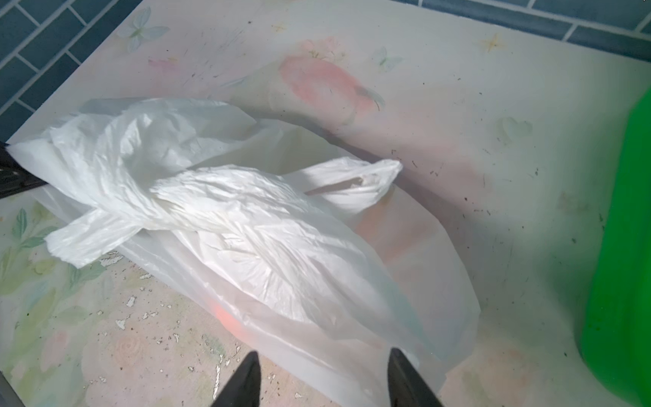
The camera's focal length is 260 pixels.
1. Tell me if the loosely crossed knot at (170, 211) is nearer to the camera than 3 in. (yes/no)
no
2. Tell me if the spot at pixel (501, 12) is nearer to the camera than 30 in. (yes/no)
yes
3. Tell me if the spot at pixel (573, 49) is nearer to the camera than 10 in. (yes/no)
no
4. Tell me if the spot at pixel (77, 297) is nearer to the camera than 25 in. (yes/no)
yes
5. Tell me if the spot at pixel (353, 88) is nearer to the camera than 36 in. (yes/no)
yes
